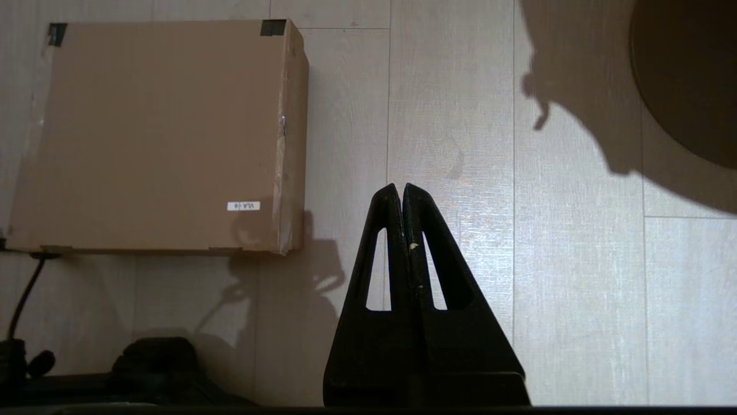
- From where this photo was taken, how far away is the spot at (271, 328), in cm? Return JSON.
- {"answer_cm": 56.2}
- What depth does the camera see the spot at (170, 269) at, in cm? Return JSON.
- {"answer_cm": 57.7}
- Quick one: depth of the spot at (291, 334), in cm? Return JSON.
- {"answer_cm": 55.8}
- Give an estimate of the distance between the spot at (291, 334) and the spot at (315, 363). I need it in cm. Return JSON.
- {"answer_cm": 5.6}
- For this image, determine the depth of the spot at (529, 271). I need it in cm. Return JSON.
- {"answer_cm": 51.9}
- I want to know how far the spot at (82, 321) is from the camera. I need it in cm. Return JSON.
- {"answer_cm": 58.6}
- is the camera less than 100 centimeters away from the spot at (315, 363)
Return JSON.
- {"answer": true}
